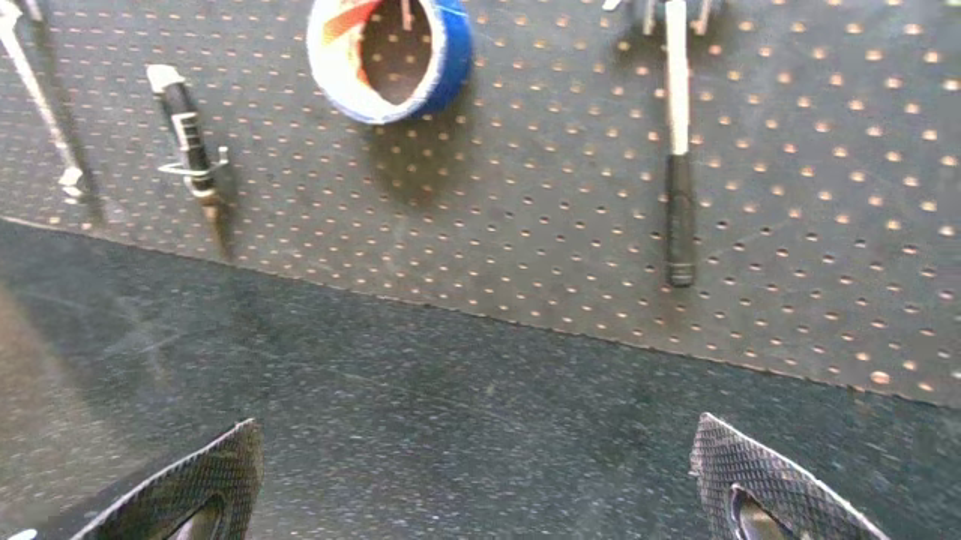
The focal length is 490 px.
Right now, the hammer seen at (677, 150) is 24.1 centimetres from the gripper tips.
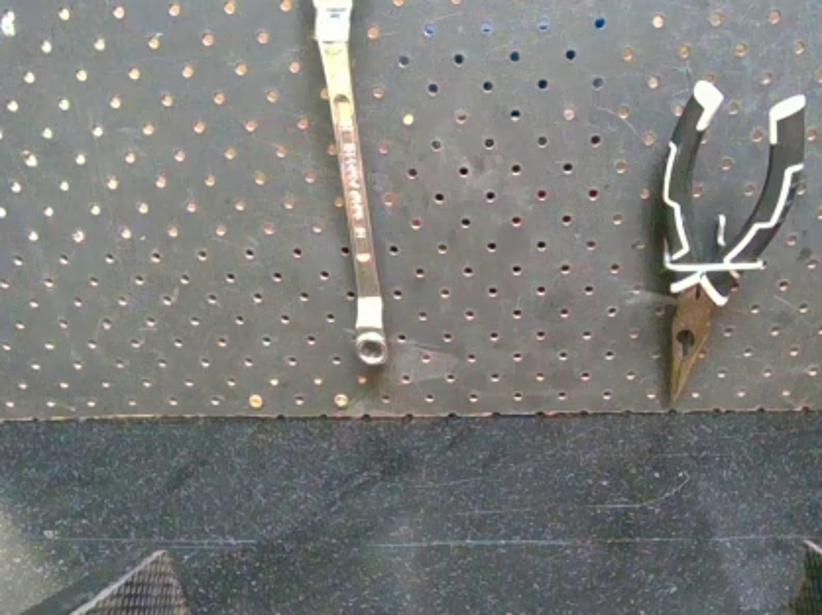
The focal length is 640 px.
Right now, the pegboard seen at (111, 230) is 32.2 centimetres from the gripper tips.
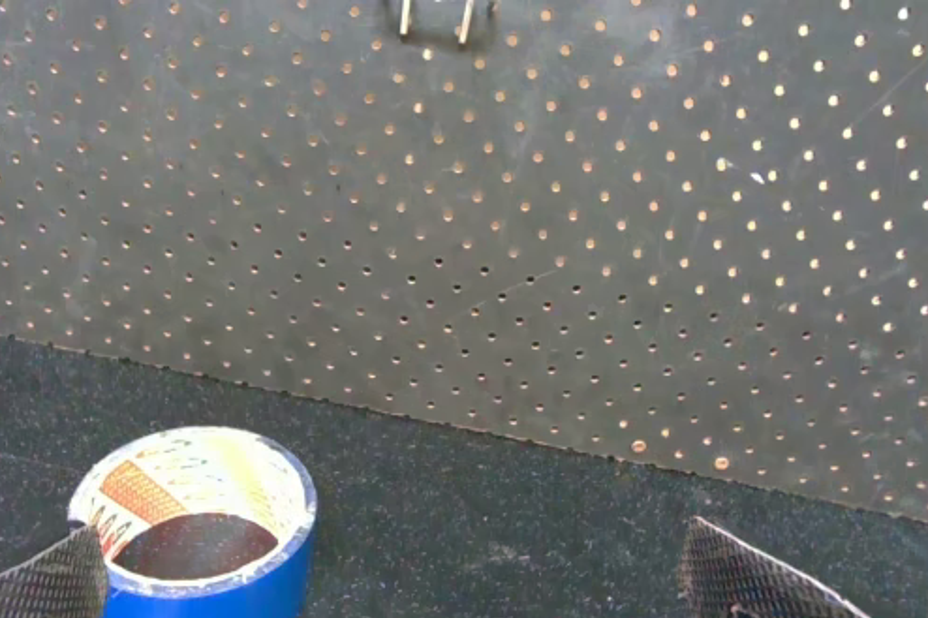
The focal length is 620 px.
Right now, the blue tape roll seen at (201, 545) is 21.0 centimetres from the gripper tips.
